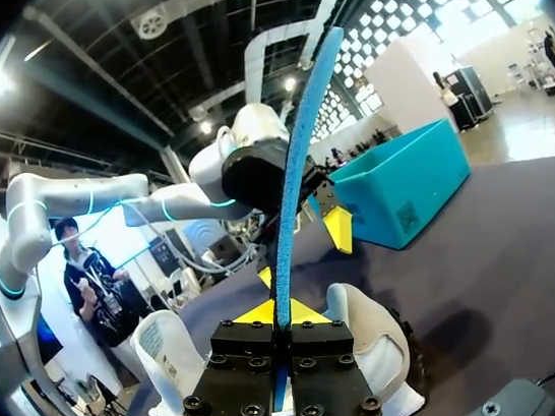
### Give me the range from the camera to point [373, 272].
It's roughly 0.307 meters from the lens.

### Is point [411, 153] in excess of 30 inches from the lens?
No

